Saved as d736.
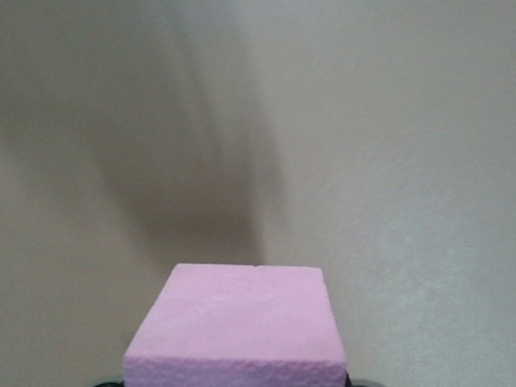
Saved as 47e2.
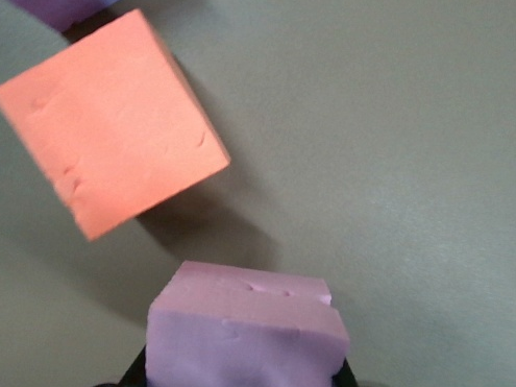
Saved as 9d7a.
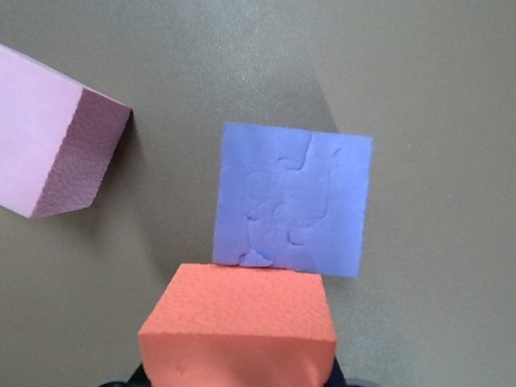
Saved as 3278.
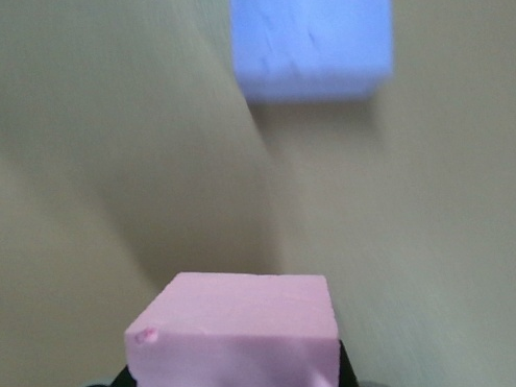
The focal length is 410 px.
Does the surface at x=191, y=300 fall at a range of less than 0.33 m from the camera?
Yes.
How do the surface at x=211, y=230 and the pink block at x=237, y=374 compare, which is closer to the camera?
pink block at x=237, y=374
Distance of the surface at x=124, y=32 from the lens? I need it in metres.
0.221
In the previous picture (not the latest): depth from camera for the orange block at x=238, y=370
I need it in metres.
0.115
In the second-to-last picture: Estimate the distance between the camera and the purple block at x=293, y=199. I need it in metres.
0.167
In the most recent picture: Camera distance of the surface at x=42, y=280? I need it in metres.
0.237
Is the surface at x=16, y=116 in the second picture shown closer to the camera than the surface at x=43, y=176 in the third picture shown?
Yes.
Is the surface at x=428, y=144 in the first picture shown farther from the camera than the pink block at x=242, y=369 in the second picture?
Yes.
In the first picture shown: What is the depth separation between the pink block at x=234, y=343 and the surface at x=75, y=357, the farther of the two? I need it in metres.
0.148
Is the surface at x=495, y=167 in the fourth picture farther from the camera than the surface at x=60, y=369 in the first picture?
No.
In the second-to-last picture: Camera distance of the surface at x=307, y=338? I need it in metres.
0.113
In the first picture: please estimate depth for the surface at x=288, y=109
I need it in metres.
0.227
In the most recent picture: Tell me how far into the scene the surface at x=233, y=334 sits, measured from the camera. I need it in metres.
0.113
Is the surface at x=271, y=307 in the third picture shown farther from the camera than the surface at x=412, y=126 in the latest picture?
No.
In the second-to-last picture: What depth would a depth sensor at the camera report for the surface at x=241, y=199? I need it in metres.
0.167
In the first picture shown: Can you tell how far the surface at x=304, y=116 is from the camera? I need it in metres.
0.227
